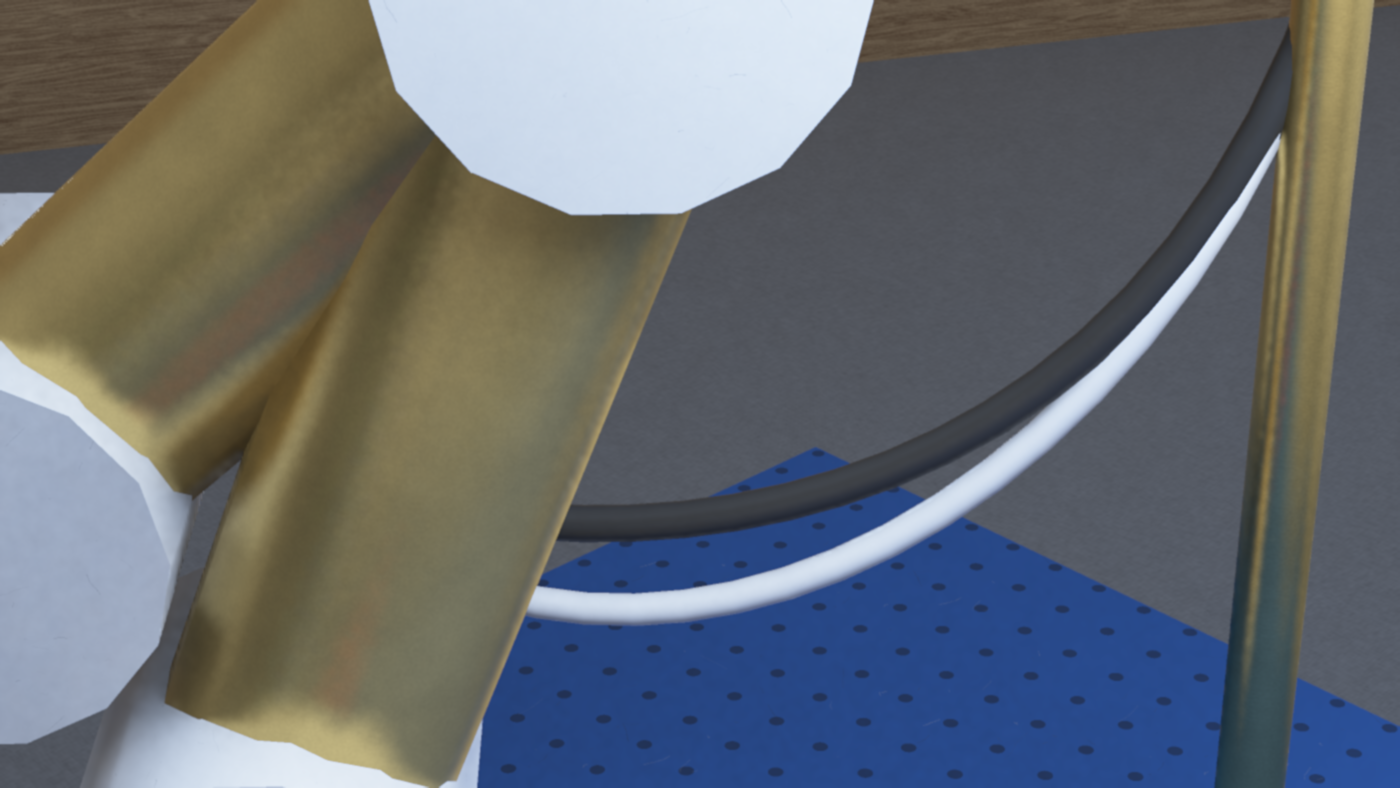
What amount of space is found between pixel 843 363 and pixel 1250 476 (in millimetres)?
2189

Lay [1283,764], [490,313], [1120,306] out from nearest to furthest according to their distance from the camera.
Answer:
[490,313] < [1120,306] < [1283,764]

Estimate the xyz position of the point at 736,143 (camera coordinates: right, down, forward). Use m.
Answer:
(0.008, -0.054, 0.547)

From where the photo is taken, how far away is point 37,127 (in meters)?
3.613

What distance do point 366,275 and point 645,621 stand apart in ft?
0.976

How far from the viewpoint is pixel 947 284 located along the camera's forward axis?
10.433ft

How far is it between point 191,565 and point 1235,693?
1892 mm

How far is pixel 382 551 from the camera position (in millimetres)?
611

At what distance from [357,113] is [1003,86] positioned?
3.312 m

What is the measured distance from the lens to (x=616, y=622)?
0.864 m

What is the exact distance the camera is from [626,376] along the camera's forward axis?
2961mm

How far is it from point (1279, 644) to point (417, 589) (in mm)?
326

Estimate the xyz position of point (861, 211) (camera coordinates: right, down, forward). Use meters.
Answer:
(0.217, -0.245, 3.393)

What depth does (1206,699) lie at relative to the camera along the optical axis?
108.1 cm

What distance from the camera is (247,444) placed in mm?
646

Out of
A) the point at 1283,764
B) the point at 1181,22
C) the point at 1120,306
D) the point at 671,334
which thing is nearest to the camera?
the point at 1120,306

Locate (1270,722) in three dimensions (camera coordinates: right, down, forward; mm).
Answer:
(187, 108, 829)

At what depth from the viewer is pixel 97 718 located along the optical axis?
234.4 centimetres

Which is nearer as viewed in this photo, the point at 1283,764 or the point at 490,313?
the point at 490,313

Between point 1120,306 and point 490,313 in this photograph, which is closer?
point 490,313

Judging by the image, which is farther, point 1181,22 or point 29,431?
point 1181,22

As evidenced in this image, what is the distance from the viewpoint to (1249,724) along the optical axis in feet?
2.726

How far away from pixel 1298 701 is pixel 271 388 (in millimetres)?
597
